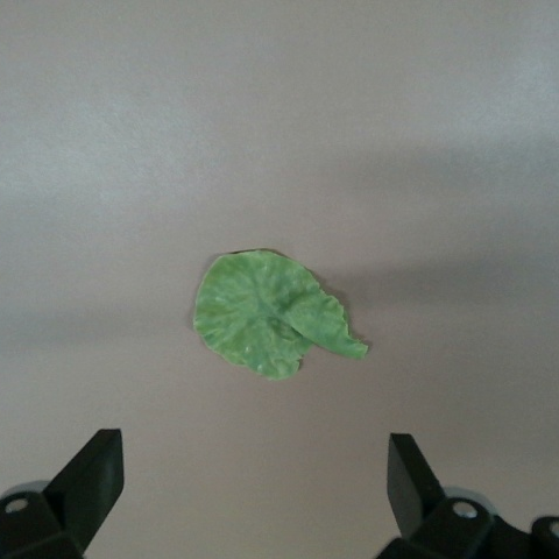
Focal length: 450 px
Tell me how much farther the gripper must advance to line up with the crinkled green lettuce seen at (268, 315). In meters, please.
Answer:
That'd be 0.218 metres.
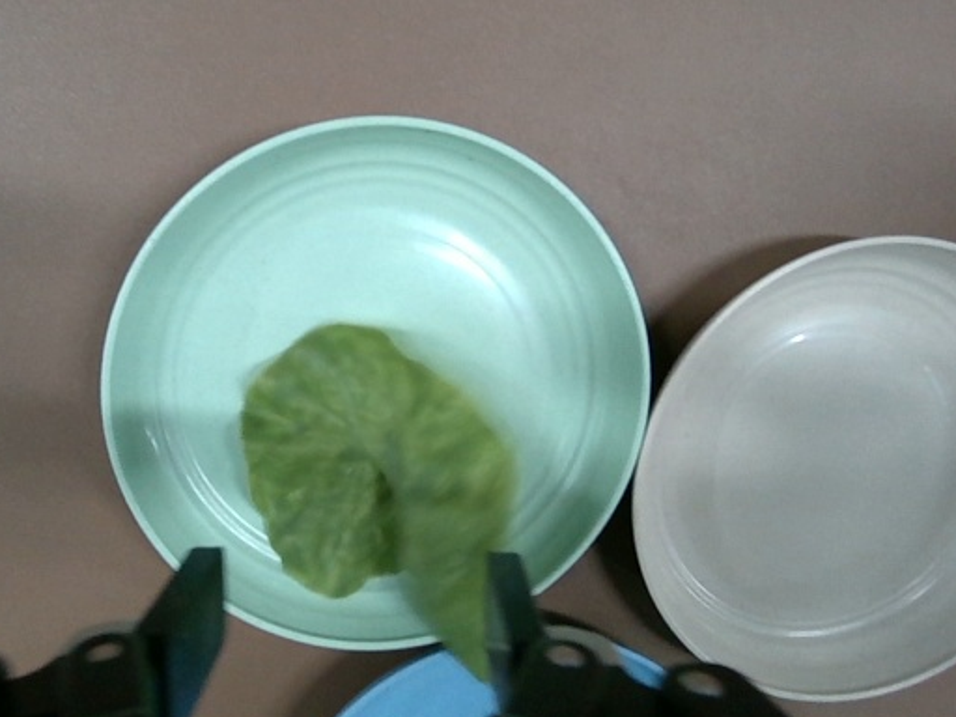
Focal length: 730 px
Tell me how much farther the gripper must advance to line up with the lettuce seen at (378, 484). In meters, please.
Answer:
That'd be 0.108 metres.
